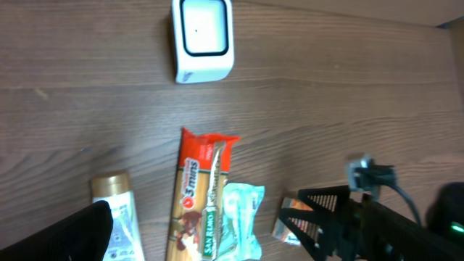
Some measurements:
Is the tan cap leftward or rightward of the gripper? left
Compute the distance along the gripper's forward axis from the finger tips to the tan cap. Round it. 18 cm
